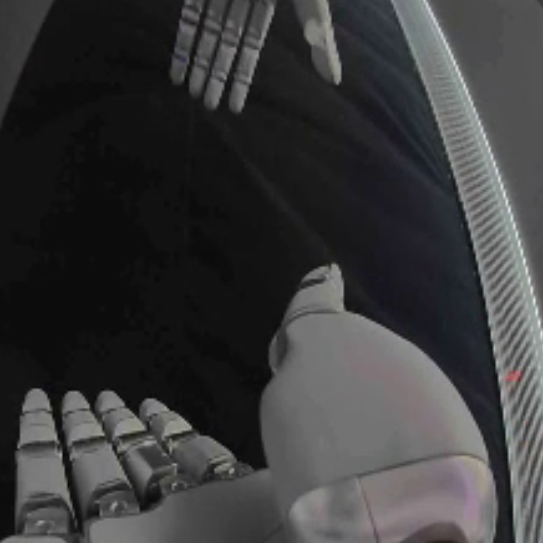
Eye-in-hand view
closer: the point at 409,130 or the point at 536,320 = point at 536,320
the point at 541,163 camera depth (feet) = 3.4
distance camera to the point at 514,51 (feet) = 3.9
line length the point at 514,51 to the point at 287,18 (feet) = 3.4
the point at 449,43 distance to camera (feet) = 5.0
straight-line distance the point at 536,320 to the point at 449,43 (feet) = 4.1
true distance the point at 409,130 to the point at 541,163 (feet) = 1.9
